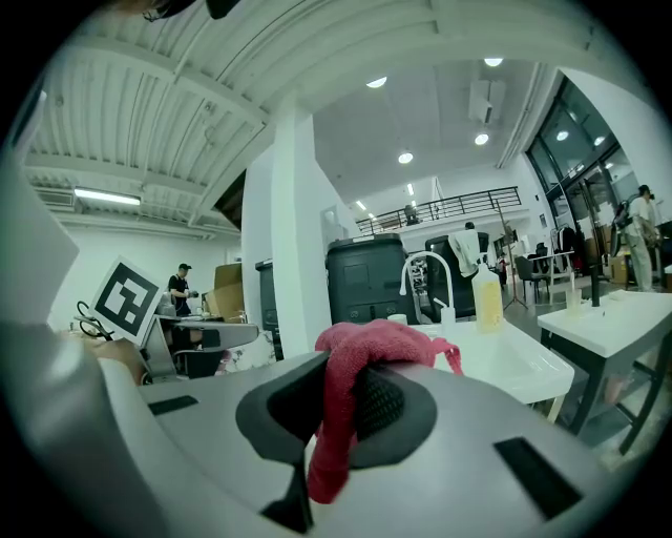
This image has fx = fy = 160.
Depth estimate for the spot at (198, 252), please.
3.13 m
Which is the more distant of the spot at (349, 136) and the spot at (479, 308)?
The spot at (349, 136)
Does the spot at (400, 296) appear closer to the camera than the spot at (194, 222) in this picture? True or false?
True
